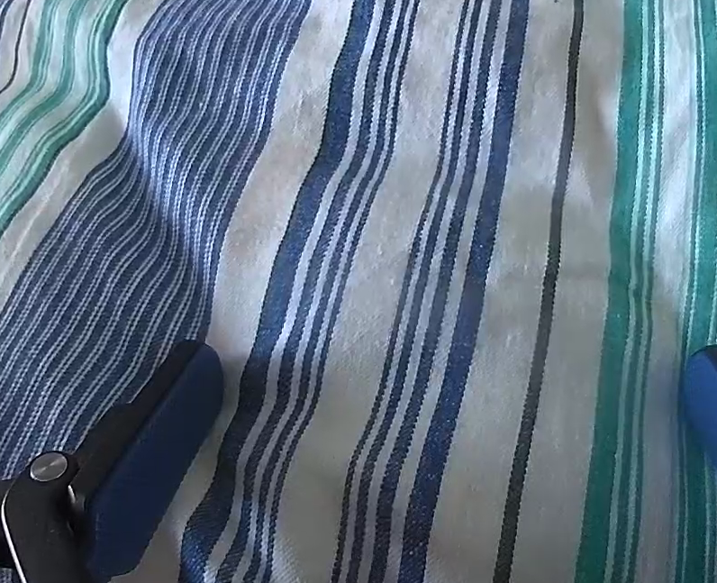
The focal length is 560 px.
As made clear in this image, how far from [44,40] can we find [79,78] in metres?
0.034

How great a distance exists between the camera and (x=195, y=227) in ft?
0.412

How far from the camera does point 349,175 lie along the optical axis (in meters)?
0.122

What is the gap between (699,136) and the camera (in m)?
0.106

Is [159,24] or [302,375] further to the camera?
[159,24]

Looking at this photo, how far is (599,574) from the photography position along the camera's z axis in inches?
3.46

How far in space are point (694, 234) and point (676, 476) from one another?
0.168ft

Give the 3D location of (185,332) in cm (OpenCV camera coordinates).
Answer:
(-3.8, 1.0, 11.9)

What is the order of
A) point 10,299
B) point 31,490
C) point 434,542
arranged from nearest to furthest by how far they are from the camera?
point 31,490 → point 434,542 → point 10,299

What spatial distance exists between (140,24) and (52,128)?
0.041 m

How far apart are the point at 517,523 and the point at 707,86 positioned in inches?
4.21

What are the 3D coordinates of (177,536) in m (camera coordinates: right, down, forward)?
(-0.038, 0.051, 0.103)

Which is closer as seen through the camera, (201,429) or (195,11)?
(201,429)

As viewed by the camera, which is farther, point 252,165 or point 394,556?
point 252,165

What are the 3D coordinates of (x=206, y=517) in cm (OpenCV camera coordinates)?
(-3.1, 4.6, 10.3)

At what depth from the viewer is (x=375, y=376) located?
0.108 metres

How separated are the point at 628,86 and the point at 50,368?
0.497 ft

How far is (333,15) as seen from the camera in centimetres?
13.2

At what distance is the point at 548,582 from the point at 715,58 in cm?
12.5

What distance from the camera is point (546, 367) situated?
0.102 metres

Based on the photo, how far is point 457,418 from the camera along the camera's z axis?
0.103 meters

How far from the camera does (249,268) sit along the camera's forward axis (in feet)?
0.393

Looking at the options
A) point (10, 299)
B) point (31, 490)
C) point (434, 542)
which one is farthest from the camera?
point (10, 299)
